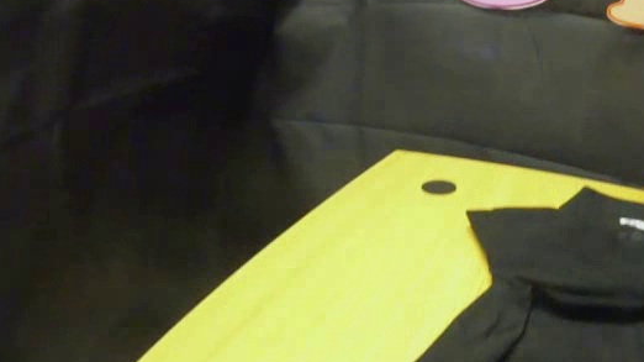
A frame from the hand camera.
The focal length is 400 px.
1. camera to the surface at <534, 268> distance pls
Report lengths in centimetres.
Approximately 28.7 cm.
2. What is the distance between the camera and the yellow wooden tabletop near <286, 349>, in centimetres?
Approximately 28.8 cm.
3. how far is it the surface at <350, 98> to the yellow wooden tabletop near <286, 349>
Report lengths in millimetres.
Approximately 731 mm.
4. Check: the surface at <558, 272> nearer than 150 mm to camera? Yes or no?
No.
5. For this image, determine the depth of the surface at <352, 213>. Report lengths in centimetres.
Approximately 48.9 cm.
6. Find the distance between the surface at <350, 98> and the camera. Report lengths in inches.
Approximately 36.0 in.
